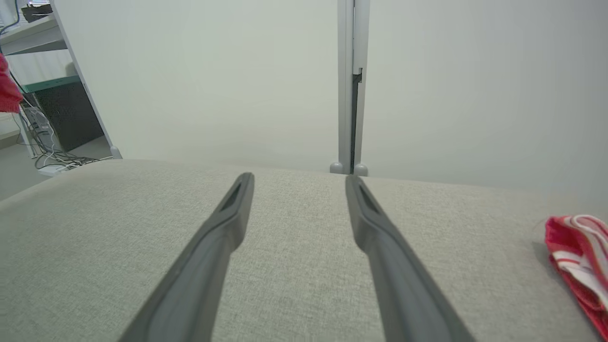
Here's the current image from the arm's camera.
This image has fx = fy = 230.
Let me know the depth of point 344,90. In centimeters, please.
~58.4 centimeters.

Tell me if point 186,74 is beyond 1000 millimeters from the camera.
No.

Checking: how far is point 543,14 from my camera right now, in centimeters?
~39.8 centimeters.

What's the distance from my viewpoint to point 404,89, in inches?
~21.1 inches.

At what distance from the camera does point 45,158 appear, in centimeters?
~165.4 centimeters.

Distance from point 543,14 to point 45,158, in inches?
~106.4 inches.

